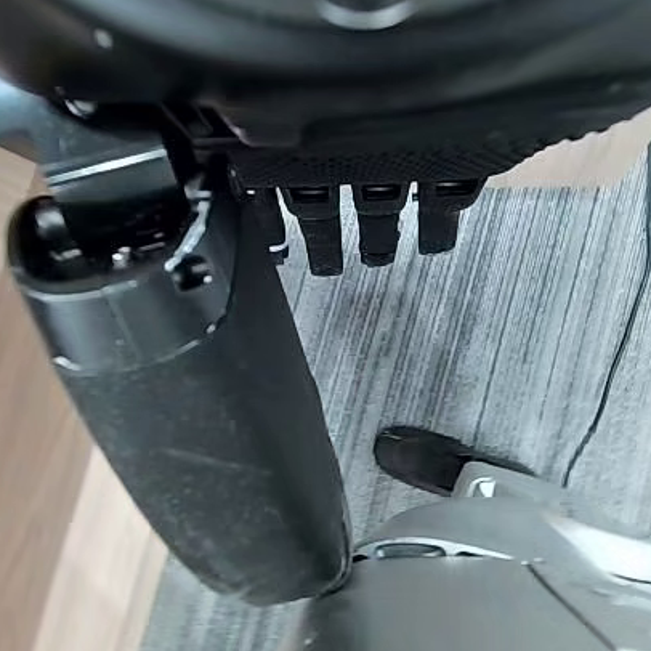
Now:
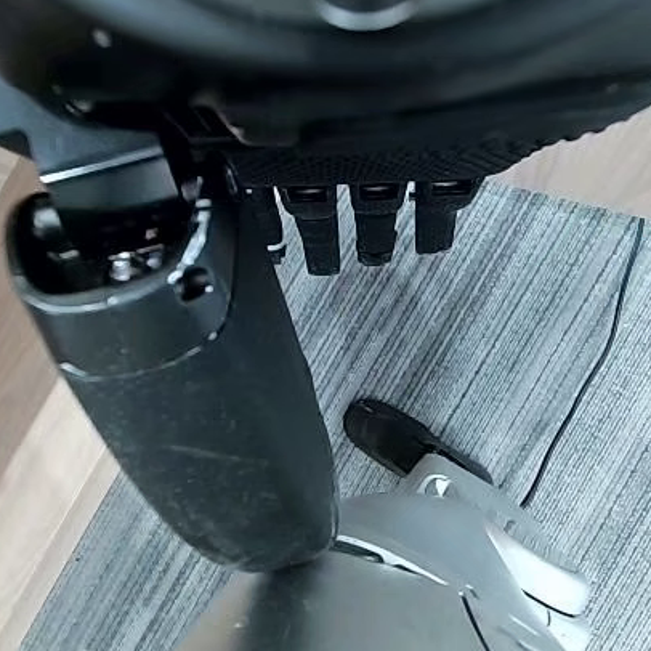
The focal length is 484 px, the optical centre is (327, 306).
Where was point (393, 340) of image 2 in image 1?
[402, 362]
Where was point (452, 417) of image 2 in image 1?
[480, 423]
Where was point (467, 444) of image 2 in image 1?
[502, 447]
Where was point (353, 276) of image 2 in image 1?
[347, 310]
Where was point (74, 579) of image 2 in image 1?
out of view
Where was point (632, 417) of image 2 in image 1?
out of view
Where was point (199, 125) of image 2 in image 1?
on the gripper
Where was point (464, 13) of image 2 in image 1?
on the gripper
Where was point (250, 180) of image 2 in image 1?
on the gripper
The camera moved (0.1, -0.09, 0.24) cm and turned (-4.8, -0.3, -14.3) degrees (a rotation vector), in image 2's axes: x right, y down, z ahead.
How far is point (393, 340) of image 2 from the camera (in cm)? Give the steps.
Same point in image 1: (402, 362)
Lens distortion: small
Corrected for the turn = (402, 362) rotated by (4.8, 0.3, 14.3) degrees = (393, 339)
Disparity in y = 339 - 340 = -1 px, too small to triangulate
Depth by eye ~ 58.4 cm
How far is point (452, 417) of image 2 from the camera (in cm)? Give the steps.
Same point in image 1: (480, 423)
Lens distortion: small
Corrected for the turn = (480, 423) rotated by (4.8, 0.3, 14.3) degrees = (452, 415)
Disparity in y = 415 - 417 = -2 px, too small to triangulate
Depth by eye ~ 56.5 cm
